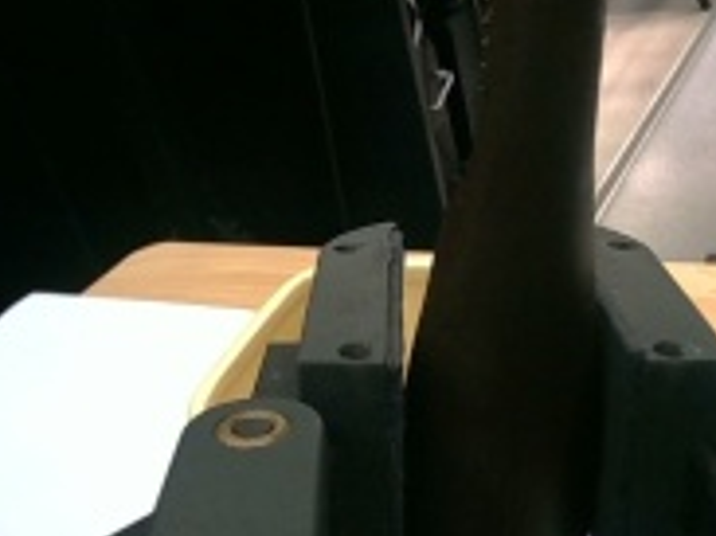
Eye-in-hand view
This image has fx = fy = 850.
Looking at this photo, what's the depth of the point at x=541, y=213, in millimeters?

~80 millimeters

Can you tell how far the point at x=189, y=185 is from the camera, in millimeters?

~1491 millimeters

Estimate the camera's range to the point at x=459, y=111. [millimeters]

~1844 millimeters

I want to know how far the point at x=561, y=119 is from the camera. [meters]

~0.080 meters

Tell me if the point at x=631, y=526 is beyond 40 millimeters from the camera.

yes

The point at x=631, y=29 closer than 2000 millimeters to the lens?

no

